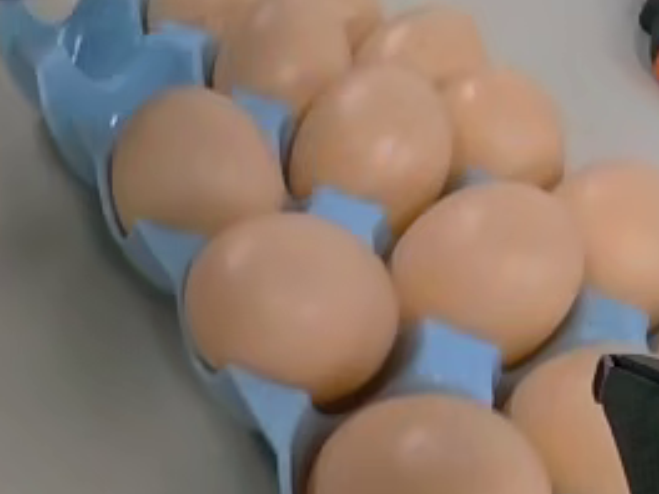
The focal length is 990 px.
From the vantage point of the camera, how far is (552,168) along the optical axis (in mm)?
290

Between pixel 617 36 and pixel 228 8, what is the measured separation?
9.66 inches

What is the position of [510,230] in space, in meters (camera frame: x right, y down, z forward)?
(0.041, -0.003, 0.235)

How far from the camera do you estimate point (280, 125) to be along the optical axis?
0.889ft

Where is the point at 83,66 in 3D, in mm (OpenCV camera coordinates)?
(-77, -57, 310)

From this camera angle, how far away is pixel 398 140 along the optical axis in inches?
10.21

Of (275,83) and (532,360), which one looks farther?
(275,83)

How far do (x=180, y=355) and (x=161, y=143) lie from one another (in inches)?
2.04

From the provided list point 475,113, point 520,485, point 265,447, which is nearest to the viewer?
point 520,485

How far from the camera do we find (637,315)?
0.24m

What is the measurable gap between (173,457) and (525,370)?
0.08 meters

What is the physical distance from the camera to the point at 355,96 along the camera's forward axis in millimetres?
265

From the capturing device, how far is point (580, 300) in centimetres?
24.1

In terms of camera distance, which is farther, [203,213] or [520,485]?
[203,213]

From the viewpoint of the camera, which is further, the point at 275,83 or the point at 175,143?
the point at 275,83

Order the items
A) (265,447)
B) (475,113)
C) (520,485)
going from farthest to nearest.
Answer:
(475,113), (265,447), (520,485)

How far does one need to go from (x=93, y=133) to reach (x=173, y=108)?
2.4 centimetres

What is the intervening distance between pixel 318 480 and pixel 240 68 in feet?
0.47

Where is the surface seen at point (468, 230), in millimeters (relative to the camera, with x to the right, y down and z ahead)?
(31, -3, 236)

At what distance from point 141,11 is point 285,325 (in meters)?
0.17

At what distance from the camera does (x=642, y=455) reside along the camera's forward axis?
0.322 feet

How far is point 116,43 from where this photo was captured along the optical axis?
31.4cm

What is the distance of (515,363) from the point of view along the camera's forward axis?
23.3cm
